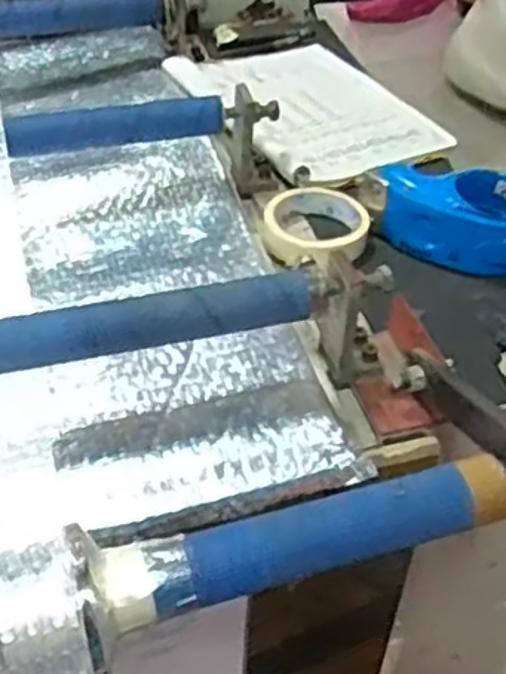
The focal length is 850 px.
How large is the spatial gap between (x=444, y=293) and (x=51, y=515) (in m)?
0.374

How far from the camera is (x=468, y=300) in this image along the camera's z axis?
2.367 ft

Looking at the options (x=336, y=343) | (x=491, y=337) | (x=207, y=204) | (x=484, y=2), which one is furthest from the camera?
(x=484, y=2)

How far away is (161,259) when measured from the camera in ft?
2.423

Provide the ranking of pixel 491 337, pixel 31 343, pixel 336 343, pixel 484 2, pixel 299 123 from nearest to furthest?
1. pixel 31 343
2. pixel 336 343
3. pixel 491 337
4. pixel 299 123
5. pixel 484 2

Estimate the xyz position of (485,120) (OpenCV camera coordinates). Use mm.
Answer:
(669, -620, 2415)

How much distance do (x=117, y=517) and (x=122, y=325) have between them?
0.412 ft

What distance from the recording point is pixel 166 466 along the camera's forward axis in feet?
1.917

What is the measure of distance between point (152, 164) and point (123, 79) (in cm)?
18.3

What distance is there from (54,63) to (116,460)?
61.4cm

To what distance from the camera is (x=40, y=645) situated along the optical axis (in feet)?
1.335

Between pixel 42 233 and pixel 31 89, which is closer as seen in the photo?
pixel 42 233

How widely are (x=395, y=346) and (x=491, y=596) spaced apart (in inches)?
12.20

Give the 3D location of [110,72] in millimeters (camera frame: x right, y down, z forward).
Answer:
(-168, -312, 991)

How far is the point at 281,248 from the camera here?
0.770 meters

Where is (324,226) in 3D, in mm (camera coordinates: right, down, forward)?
(68, -105, 807)

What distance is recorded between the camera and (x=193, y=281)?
71.7 centimetres

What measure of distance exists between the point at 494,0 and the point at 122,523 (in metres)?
2.214

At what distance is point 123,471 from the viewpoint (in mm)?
583

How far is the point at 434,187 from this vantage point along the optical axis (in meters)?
0.746

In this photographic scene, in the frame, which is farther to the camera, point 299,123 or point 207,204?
point 299,123

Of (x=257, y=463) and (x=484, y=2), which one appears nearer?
(x=257, y=463)

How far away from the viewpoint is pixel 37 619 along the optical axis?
409mm
